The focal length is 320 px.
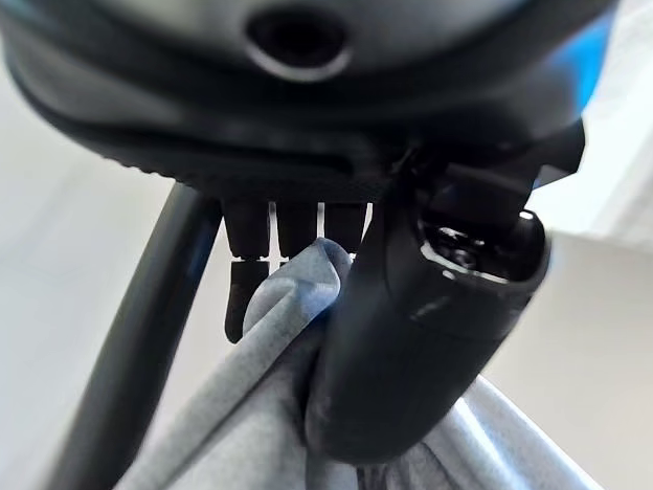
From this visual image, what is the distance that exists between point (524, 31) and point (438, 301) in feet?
0.135

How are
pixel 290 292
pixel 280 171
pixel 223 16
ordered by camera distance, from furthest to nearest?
pixel 290 292, pixel 280 171, pixel 223 16

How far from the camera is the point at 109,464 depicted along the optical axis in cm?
6.4

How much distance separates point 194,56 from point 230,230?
0.089m

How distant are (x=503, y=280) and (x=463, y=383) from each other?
0.025m

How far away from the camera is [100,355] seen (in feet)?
0.236

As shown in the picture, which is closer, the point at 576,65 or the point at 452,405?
the point at 576,65

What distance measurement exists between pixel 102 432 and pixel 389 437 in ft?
0.201

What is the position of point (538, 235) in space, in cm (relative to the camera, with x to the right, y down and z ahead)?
(4.1, -0.2, 5.9)

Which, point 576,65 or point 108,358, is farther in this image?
point 108,358

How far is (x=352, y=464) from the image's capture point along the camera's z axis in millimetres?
77

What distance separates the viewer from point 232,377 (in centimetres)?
7.5

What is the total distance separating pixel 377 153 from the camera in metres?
0.059

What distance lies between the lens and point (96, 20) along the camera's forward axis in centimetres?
4.5

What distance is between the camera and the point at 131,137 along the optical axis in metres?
0.060

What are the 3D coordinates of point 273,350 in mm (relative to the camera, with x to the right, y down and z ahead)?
(-14, 27, 82)

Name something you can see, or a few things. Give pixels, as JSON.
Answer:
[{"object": "dark rack pole", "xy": [137, 339]}]

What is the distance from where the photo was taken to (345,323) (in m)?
0.071
